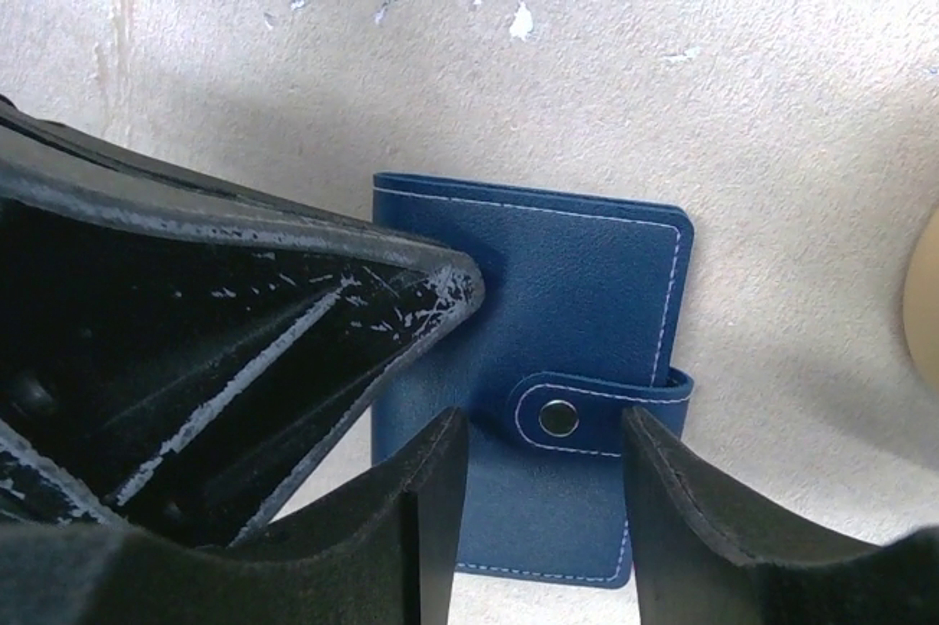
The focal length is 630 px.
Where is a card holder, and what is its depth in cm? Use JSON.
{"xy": [553, 360], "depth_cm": 15.3}
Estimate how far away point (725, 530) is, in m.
0.077
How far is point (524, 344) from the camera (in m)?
0.152
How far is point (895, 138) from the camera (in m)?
0.141
